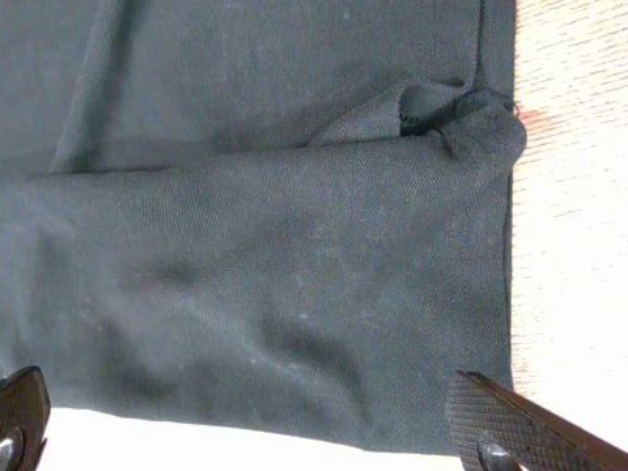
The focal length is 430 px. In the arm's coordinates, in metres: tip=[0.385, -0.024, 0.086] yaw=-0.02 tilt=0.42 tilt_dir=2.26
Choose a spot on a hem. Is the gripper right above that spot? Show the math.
Hem: pixel (230, 418)
Going straight down, the gripper lands at: (320, 289)
Gap right in the picture: about -0.043 m
Gap up in the picture: about -0.068 m
Picture right, in the arm's axes = (cos(yaw), sin(yaw)) = (cos(-0.02), sin(-0.02)) = (1.000, -0.020)
Picture up, in the arm's axes = (-sin(yaw), cos(yaw)) = (0.020, 1.000)
Move = gap right * picture right + gap up * picture up = -0.043 * (1.000, -0.020) + (-0.068) * (0.020, 1.000) = (-0.044, -0.067) m
Target = tip + move = (0.385, -0.024) + (-0.044, -0.067) = (0.341, -0.091) m
Length of the move = sqrt((-0.044)^2 + (-0.067)^2) = 0.080 m
Lined up (within 0.02 m)? 0.080 >= 0.02, so no
